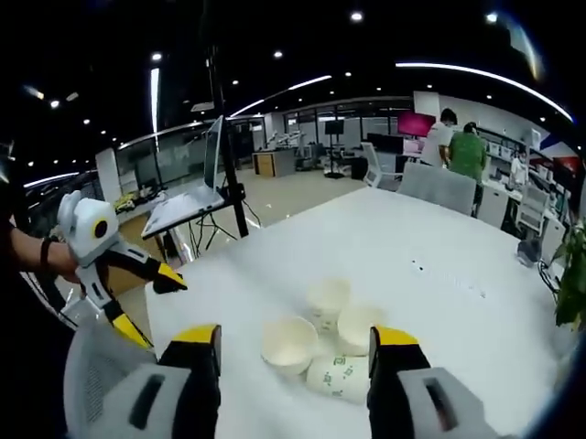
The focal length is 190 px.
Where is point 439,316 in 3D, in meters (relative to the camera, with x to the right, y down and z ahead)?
(0.296, 0.166, 0.281)

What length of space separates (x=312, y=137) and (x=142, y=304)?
5539mm

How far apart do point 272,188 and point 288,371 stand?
384.7cm

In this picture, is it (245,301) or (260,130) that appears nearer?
(245,301)

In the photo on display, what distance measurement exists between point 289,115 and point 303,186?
9.799 ft

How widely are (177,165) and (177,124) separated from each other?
1.25 meters

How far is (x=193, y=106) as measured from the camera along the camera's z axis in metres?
3.61

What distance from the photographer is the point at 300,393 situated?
210 mm

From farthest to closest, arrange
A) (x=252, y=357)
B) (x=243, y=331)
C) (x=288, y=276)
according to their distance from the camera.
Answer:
(x=288, y=276) → (x=243, y=331) → (x=252, y=357)

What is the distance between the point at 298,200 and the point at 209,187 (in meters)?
2.48

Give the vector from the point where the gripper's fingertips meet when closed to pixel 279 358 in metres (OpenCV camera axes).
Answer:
(-0.029, 0.095, 0.071)

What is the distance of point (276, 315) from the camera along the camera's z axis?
353 mm

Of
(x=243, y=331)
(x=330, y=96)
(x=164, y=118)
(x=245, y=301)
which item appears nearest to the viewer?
(x=243, y=331)

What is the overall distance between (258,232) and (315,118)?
5514mm

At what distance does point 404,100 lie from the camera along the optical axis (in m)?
3.46

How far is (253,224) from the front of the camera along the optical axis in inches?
96.50

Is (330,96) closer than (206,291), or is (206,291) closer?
(206,291)

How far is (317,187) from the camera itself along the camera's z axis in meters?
3.69

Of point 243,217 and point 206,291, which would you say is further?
point 243,217

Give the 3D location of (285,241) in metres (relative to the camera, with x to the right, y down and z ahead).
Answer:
(-0.028, 0.020, 0.598)

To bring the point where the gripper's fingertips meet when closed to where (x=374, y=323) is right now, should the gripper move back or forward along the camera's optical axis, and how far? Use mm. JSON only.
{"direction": "forward", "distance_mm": 99}

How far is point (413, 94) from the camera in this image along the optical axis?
3032mm

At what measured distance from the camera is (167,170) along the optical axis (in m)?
4.38

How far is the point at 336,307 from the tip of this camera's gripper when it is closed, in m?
0.15

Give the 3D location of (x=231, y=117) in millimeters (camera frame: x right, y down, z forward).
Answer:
(-1879, -3527, 4722)

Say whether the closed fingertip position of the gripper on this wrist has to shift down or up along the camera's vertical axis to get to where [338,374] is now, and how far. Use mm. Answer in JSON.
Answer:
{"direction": "down", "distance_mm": 117}

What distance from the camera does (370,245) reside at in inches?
21.01
